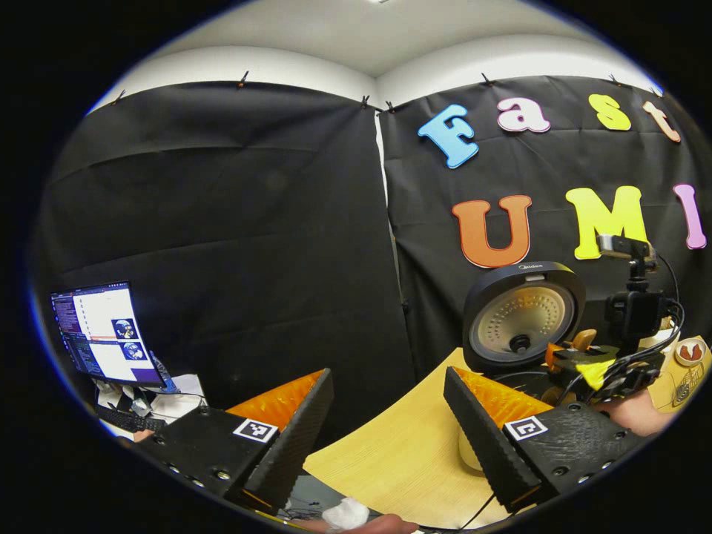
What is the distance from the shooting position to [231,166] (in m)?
0.69

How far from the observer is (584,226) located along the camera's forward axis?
0.51m

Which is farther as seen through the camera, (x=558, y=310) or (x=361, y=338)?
(x=361, y=338)

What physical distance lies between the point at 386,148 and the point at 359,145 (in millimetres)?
151

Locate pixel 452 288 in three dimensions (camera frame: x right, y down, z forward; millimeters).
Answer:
(388, 103, 904)

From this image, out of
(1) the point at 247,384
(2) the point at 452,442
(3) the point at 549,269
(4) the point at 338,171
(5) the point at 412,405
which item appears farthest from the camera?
(4) the point at 338,171

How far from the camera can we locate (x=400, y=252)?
41.54 inches

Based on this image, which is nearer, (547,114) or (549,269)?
(549,269)

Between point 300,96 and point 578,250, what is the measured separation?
135.5 centimetres

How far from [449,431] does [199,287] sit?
799 millimetres

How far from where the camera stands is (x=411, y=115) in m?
0.95

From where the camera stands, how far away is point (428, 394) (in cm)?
50.2

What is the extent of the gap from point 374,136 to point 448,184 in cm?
49.1

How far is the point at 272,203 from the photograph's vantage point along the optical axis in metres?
0.78

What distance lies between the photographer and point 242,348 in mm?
692

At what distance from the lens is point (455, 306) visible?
0.90 metres

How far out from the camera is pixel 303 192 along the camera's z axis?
2.767 ft

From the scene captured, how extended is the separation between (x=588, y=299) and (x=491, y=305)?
59.2 centimetres

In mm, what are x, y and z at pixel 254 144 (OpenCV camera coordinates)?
(-405, -514, 730)

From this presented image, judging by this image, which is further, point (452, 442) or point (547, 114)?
point (547, 114)

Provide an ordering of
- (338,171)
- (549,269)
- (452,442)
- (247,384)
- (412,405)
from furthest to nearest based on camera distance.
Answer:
1. (338,171)
2. (247,384)
3. (412,405)
4. (452,442)
5. (549,269)

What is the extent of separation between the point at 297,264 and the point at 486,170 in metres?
0.83

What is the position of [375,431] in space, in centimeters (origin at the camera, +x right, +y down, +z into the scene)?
(2.4, 40.4, 39.7)
